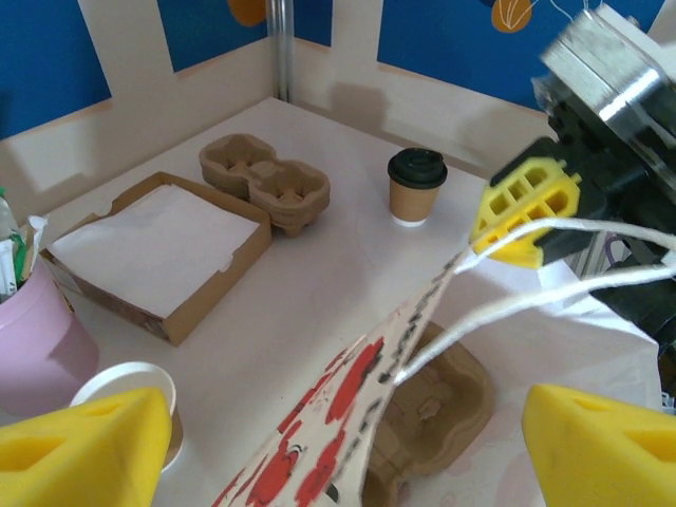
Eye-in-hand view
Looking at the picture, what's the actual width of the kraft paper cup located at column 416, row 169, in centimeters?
around 7.2 cm
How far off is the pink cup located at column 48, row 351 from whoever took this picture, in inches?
around 15.7 in
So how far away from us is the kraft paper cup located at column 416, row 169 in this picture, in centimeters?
around 59.9 cm
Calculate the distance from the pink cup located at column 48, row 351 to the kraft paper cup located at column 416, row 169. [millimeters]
around 492 mm
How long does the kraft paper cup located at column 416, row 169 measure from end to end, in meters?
around 0.119 m
